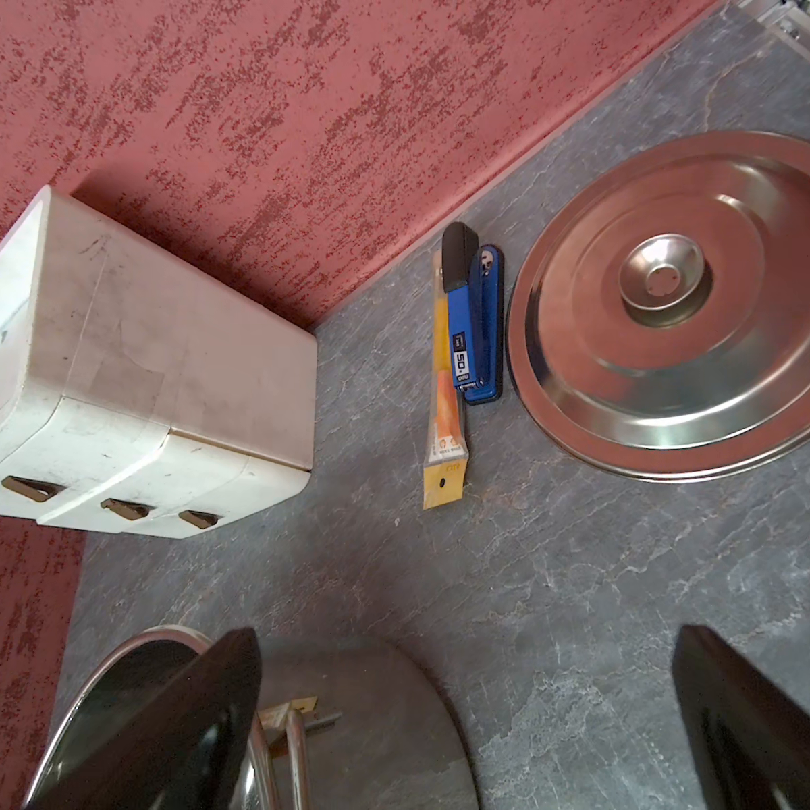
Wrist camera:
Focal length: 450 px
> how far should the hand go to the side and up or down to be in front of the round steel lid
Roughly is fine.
For the TCP to aim directly at the round steel lid, the required in-plane correction is 166 mm right and 0 mm up.
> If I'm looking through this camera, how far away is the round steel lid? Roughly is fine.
From the look of it, the round steel lid is 308 mm from the camera.
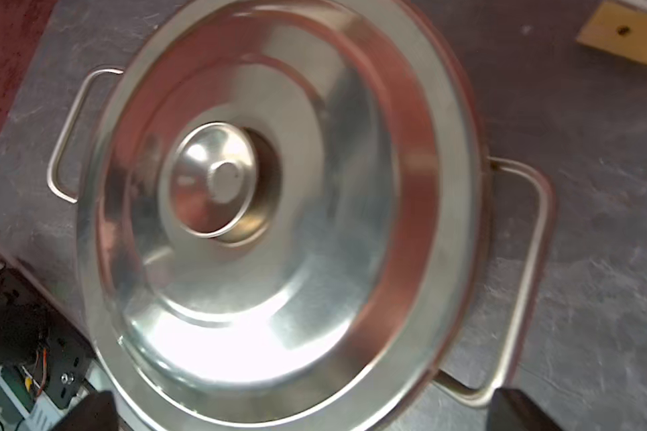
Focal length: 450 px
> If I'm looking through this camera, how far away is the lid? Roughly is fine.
From the look of it, the lid is 224 mm from the camera.
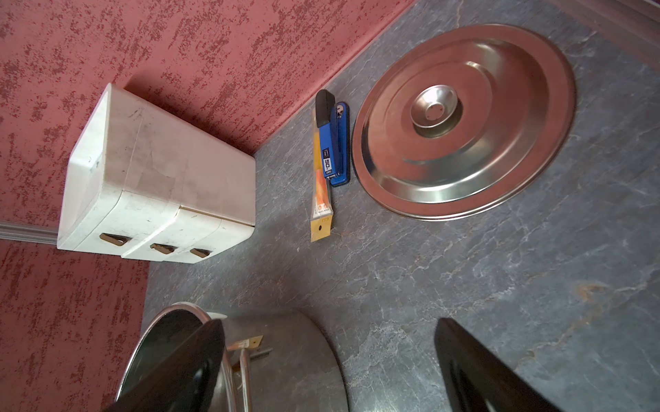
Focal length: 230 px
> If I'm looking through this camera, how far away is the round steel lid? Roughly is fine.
From the look of it, the round steel lid is 283 mm from the camera.
